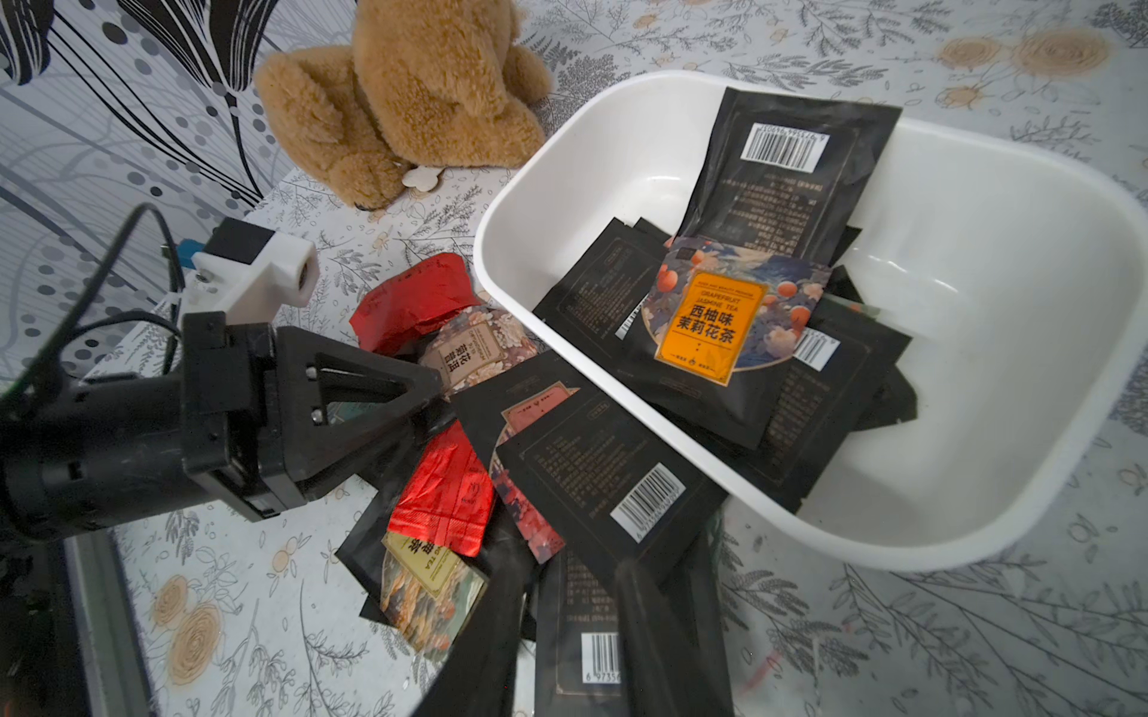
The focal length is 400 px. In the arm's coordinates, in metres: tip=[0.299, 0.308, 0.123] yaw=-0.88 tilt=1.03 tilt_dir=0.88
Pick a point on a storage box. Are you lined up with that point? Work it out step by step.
Storage box: pixel (1024, 384)
Going straight down, the gripper lands at: (639, 602)
Gap right in the image: about 0.152 m
Gap up in the image: about 0.064 m
Image right, in the arm's axes = (cos(yaw), sin(yaw)) = (cos(-0.88), sin(-0.88)) = (0.637, -0.771)
Image up, in the arm's axes = (-sin(yaw), cos(yaw)) = (0.771, 0.637)
Move = gap right * image right + gap up * image up = 0.152 * (0.637, -0.771) + 0.064 * (0.771, 0.637) = (0.146, -0.076) m
Target = tip + move = (0.299, 0.308) + (0.146, -0.076) = (0.445, 0.232) m
Distance to move = sqrt(0.146^2 + (-0.076)^2) = 0.165 m
Lined up (within 0.02 m)? 0.165 >= 0.02, so no
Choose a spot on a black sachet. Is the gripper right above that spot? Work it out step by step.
Black sachet: pixel (586, 658)
Going straight down, the gripper lands at: (639, 602)
Gap right in the image: about -0.020 m
Gap up in the image: about -0.020 m
Image right, in the arm's axes = (cos(yaw), sin(yaw)) = (cos(-0.88), sin(-0.88)) = (0.637, -0.771)
Image up, in the arm's axes = (-sin(yaw), cos(yaw)) = (0.771, 0.637)
Move = gap right * image right + gap up * image up = -0.020 * (0.637, -0.771) + (-0.020) * (0.771, 0.637) = (-0.028, 0.003) m
Target = tip + move = (0.299, 0.308) + (-0.028, 0.003) = (0.271, 0.311) m
Distance to move = sqrt((-0.028)^2 + 0.003^2) = 0.028 m
Lined up (within 0.02 m)? 0.028 >= 0.02, so no
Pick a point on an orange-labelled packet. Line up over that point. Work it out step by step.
Orange-labelled packet: pixel (707, 329)
Going straight down, the gripper lands at: (639, 602)
Gap right in the image: about 0.047 m
Gap up in the image: about 0.105 m
Image right, in the arm's axes = (cos(yaw), sin(yaw)) = (cos(-0.88), sin(-0.88)) = (0.637, -0.771)
Image up, in the arm's axes = (-sin(yaw), cos(yaw)) = (0.771, 0.637)
Move = gap right * image right + gap up * image up = 0.047 * (0.637, -0.771) + 0.105 * (0.771, 0.637) = (0.111, 0.031) m
Target = tip + move = (0.299, 0.308) + (0.111, 0.031) = (0.410, 0.339) m
Distance to move = sqrt(0.111^2 + 0.031^2) = 0.115 m
Lined up to begin with (within 0.02 m)? 0.115 >= 0.02, so no
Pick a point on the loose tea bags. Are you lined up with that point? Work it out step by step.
Loose tea bags: pixel (608, 484)
Going straight down, the gripper lands at: (639, 602)
Gap right in the image: about -0.005 m
Gap up in the image: about 0.042 m
Image right, in the arm's axes = (cos(yaw), sin(yaw)) = (cos(-0.88), sin(-0.88)) = (0.637, -0.771)
Image up, in the arm's axes = (-sin(yaw), cos(yaw)) = (0.771, 0.637)
Move = gap right * image right + gap up * image up = -0.005 * (0.637, -0.771) + 0.042 * (0.771, 0.637) = (0.029, 0.031) m
Target = tip + move = (0.299, 0.308) + (0.029, 0.031) = (0.328, 0.339) m
Distance to move = sqrt(0.029^2 + 0.031^2) = 0.042 m
Lined up (within 0.02 m)? 0.042 >= 0.02, so no
